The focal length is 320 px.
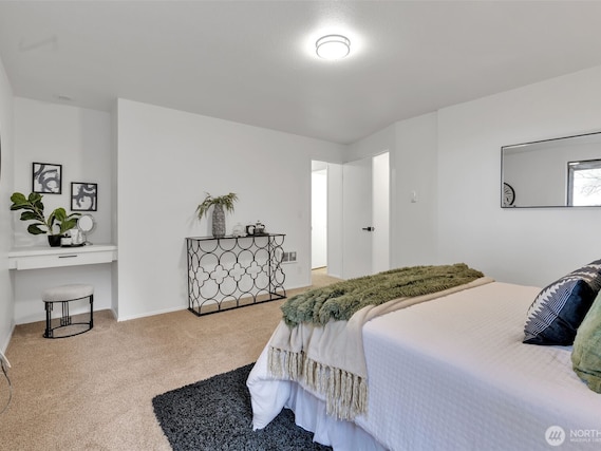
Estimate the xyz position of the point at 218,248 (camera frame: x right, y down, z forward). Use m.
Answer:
(-1.04, 0.29, 4.03)

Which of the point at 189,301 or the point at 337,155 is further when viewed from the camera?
the point at 337,155

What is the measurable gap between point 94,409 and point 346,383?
59.4 inches

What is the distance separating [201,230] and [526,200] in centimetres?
345

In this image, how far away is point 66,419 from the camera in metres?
1.76

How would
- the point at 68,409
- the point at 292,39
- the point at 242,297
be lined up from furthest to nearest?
the point at 242,297 > the point at 292,39 > the point at 68,409

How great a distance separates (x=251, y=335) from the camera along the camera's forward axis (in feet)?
9.66

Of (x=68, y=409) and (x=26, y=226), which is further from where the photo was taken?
(x=26, y=226)

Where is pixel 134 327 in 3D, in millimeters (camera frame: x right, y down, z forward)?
(-1635, 1011, 3166)

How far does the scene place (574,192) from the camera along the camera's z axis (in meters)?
2.65

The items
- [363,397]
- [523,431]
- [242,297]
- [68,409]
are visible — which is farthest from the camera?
[242,297]

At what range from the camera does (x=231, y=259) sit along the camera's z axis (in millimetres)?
4148

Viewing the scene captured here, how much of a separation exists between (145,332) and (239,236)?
1.45 metres

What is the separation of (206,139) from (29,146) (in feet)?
5.82

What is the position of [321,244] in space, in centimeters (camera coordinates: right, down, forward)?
(45, 40, 677)

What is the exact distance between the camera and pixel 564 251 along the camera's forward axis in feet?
8.88

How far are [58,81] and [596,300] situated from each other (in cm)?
399

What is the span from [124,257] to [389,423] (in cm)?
310

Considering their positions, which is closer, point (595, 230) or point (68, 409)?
point (68, 409)

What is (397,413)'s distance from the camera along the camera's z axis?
1210 millimetres

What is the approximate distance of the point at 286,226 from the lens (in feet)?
15.2

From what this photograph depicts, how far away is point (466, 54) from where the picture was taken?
2.37 metres

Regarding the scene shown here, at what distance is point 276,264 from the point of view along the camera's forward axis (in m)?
4.56
